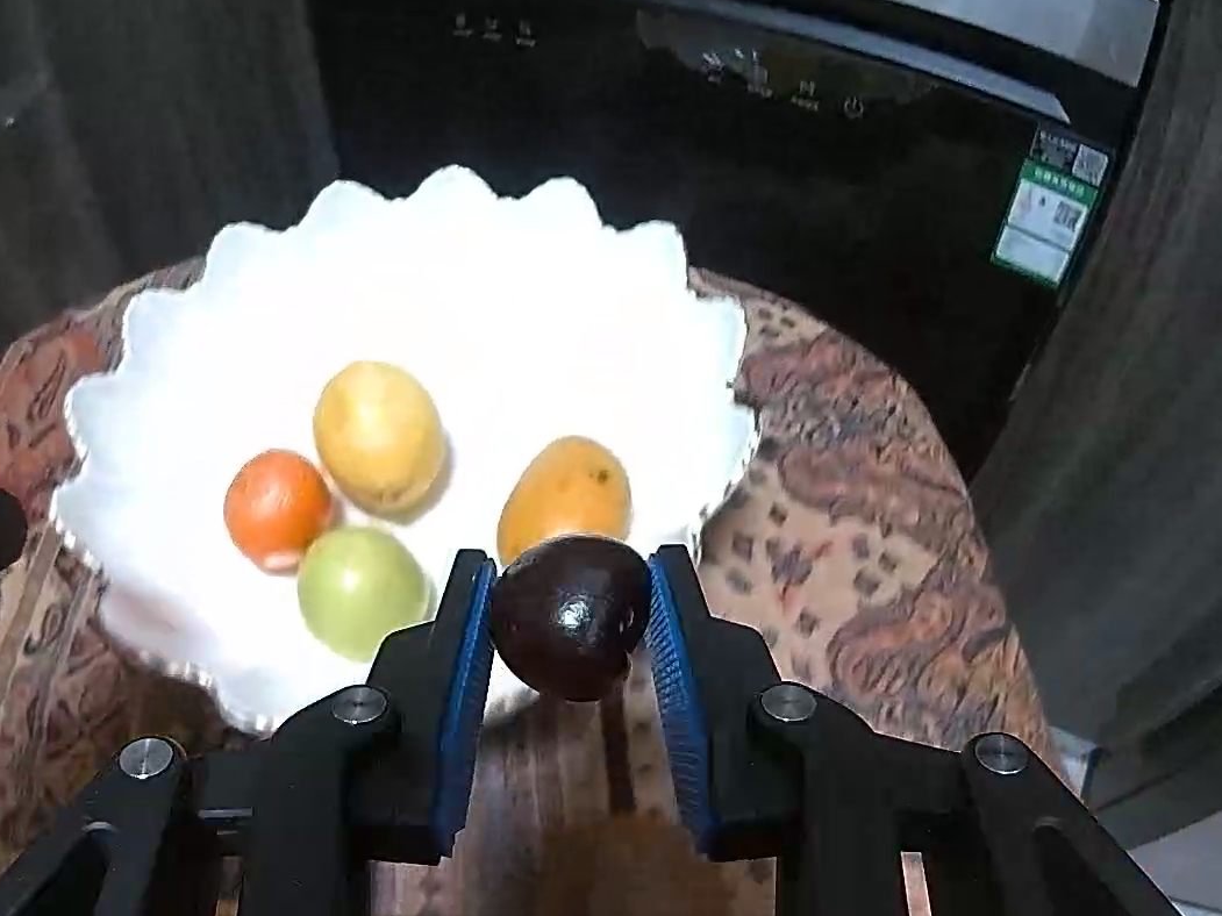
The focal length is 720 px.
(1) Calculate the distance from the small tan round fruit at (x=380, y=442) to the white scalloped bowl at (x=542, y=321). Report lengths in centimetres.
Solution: 11.3
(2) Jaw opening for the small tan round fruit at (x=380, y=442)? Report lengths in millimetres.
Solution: 49
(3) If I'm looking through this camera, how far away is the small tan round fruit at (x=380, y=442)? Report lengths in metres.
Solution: 0.265
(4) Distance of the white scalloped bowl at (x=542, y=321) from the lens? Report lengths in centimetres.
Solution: 34.7
